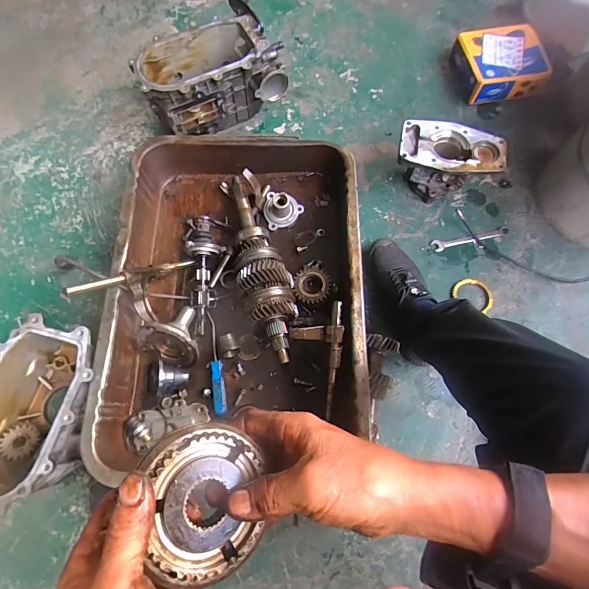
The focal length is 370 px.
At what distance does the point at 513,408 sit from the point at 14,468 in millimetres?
727

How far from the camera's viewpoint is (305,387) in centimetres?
67.5

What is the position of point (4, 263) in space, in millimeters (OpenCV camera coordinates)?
(-588, -62, 757)

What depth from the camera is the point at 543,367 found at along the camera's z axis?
329 millimetres

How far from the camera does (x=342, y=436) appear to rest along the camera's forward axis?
9.55 inches

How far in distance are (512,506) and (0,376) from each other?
68.2 cm

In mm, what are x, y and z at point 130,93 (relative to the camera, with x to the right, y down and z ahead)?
(-394, -485, 899)

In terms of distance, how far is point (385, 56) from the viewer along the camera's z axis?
0.917 m

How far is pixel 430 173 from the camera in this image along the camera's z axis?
2.440 ft

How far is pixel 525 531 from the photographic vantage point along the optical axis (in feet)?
0.717

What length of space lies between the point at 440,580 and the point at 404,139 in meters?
0.697

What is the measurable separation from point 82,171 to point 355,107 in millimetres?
641

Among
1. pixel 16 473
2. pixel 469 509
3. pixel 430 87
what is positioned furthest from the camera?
pixel 430 87

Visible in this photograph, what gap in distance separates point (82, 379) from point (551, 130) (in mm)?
1003

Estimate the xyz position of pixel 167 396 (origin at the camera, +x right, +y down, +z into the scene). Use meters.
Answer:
(-0.223, 0.179, 0.657)

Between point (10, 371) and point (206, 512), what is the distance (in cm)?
52.0

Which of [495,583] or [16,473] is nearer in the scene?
[495,583]

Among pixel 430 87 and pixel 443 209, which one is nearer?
pixel 443 209

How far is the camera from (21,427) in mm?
625

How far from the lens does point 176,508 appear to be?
227 mm

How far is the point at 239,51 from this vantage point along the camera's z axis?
0.771 m

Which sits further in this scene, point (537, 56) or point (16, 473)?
point (537, 56)

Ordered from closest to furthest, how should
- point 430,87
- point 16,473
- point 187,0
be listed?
point 16,473, point 430,87, point 187,0
